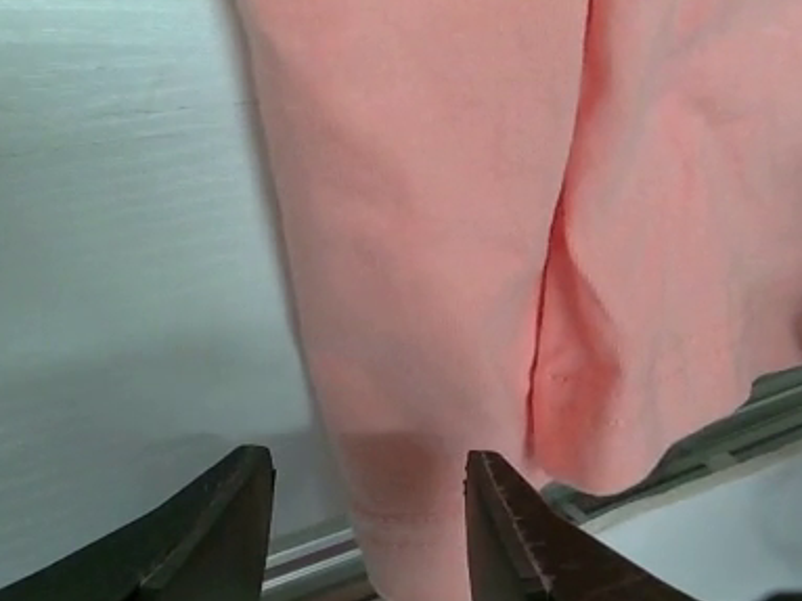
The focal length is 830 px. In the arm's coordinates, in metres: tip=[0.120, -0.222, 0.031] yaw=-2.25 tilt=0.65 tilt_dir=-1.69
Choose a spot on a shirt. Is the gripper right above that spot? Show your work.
Shirt: pixel (578, 116)
Where the gripper would land: (319, 419)
Gap right in the picture ≈ 0.057 m
Gap up in the picture ≈ 0.051 m
Picture right, in the arm's axes = (cos(yaw), sin(yaw)) = (cos(-2.25), sin(-2.25)) = (-0.628, -0.778)
Picture up, in the arm's axes = (-sin(yaw), cos(yaw)) = (0.778, -0.628)
Move = gap right × picture right + gap up × picture up = 0.057 × (-0.628, -0.778) + 0.051 × (0.778, -0.628) = (0.004, -0.076) m
Target = tip + move = (0.120, -0.222) + (0.004, -0.076) = (0.124, -0.298) m
Length of the move = √(0.004² + (-0.076)²) = 0.076 m
Lined up (within 0.02 m)? 0.076 ≥ 0.02, so no
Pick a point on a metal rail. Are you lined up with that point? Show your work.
Metal rail: pixel (306, 566)
Where the gripper would land: (319, 419)
Gap right in the picture ≈ -0.003 m
Gap up in the picture ≈ -0.042 m
Picture right, in the arm's axes = (cos(yaw), sin(yaw)) = (cos(-2.25), sin(-2.25)) = (-0.628, -0.778)
Picture up, in the arm's axes = (-sin(yaw), cos(yaw)) = (0.778, -0.628)
Move = gap right × picture right + gap up × picture up = -0.003 × (-0.628, -0.778) + (-0.042) × (0.778, -0.628) = (-0.031, 0.029) m
Target = tip + move = (0.120, -0.222) + (-0.031, 0.029) = (0.089, -0.193) m
Length of the move = √((-0.031)² + 0.029²) = 0.042 m
Lined up (within 0.02 m)? 0.042 ≥ 0.02, so no
